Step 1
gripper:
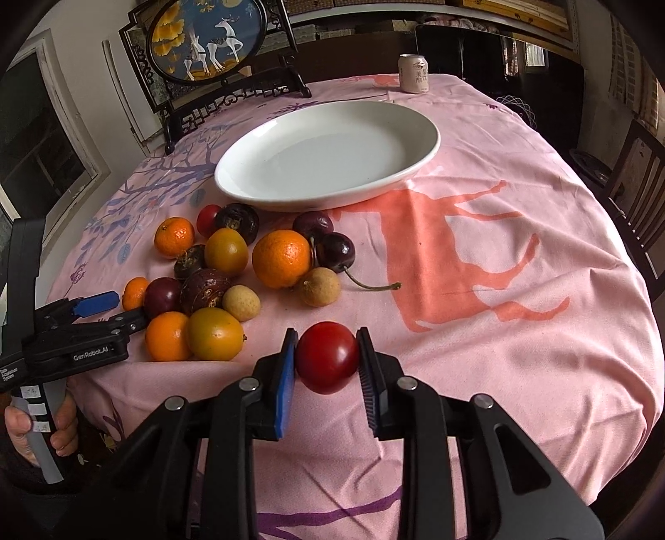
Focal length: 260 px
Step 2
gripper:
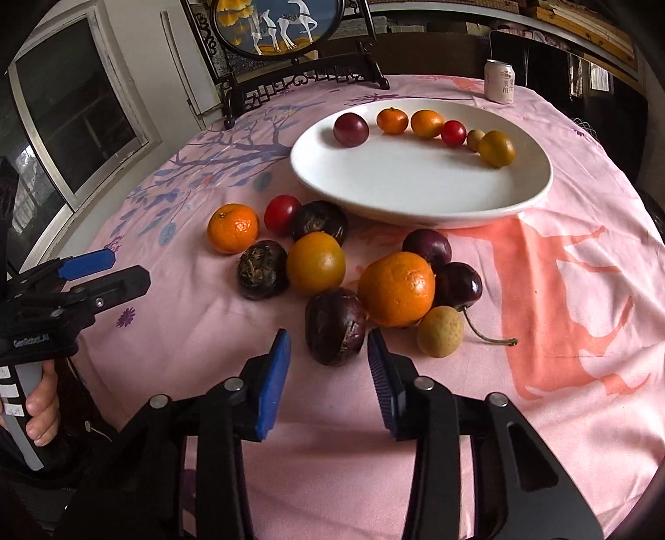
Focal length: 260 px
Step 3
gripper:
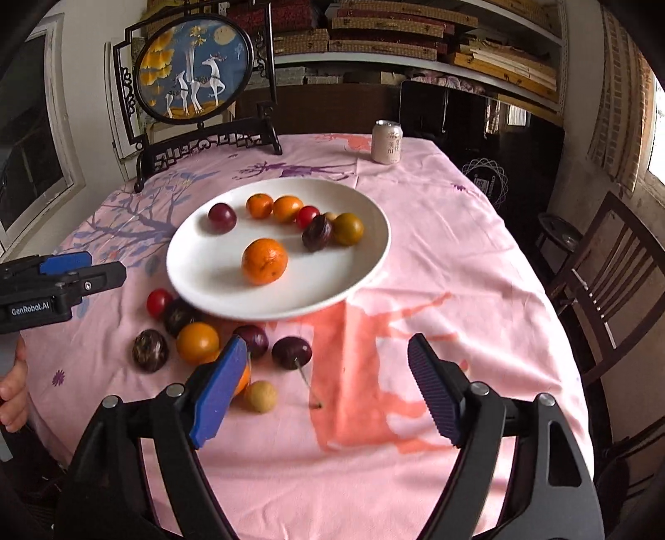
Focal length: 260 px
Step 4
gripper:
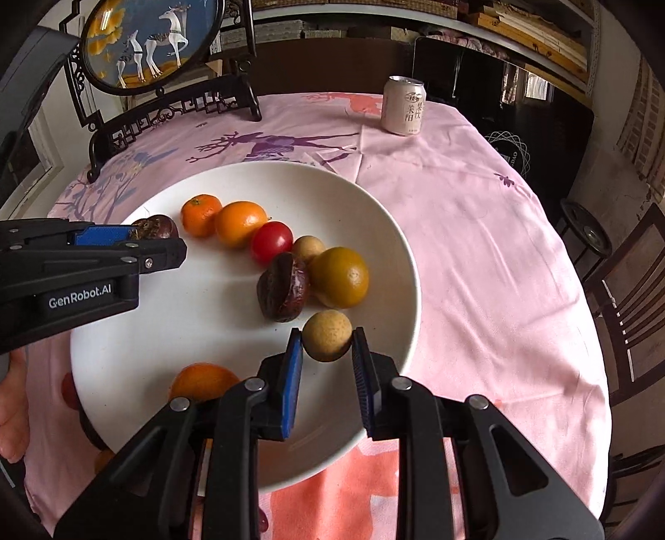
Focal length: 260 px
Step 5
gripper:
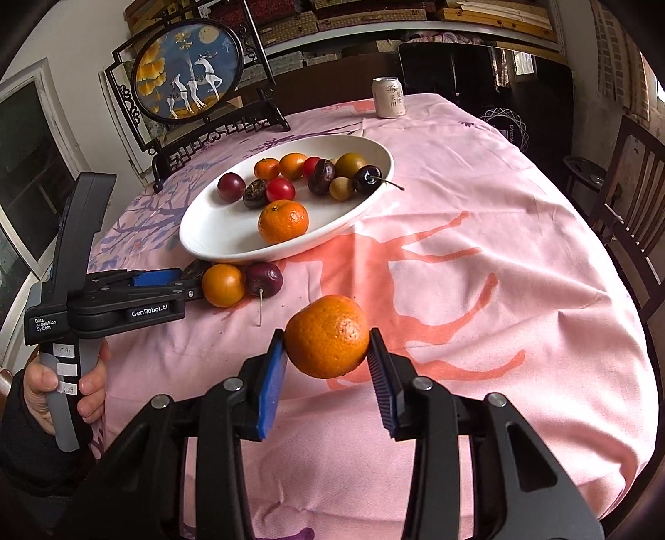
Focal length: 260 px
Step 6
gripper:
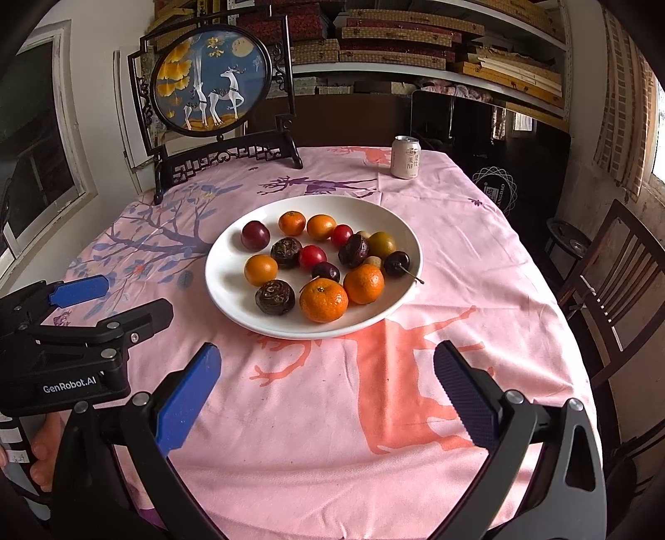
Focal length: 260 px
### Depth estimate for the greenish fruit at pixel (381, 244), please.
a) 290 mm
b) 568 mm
a

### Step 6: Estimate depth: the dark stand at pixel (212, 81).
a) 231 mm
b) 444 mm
b

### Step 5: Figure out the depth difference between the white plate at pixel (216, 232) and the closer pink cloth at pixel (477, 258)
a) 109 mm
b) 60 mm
a

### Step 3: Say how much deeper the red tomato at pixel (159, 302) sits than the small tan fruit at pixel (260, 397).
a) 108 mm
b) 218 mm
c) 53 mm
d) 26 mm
c

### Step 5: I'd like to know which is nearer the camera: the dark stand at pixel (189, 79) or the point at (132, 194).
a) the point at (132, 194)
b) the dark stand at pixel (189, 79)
b

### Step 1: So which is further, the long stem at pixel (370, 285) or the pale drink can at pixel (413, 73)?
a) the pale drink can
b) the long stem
a

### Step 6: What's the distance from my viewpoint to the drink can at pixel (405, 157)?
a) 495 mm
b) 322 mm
a

